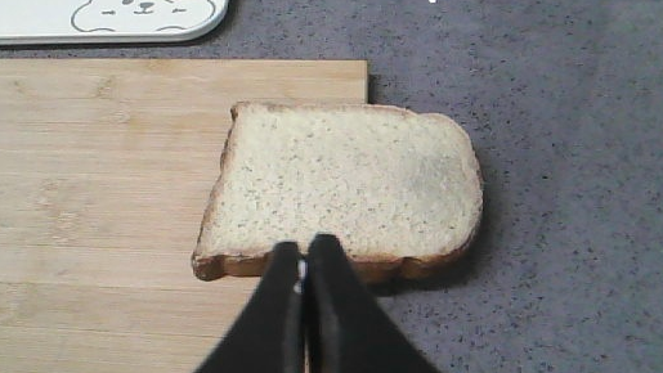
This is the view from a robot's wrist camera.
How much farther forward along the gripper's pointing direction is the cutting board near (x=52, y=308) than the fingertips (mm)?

157 mm.

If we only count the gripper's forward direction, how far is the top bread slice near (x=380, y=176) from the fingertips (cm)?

19.8 cm.

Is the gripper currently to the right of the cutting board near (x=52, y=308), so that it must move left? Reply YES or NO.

YES.

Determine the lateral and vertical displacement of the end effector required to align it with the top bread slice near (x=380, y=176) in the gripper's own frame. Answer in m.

0.037 m right; 0.075 m down.

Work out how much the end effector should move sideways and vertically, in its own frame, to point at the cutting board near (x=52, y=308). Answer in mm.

124 mm left; 125 mm down.

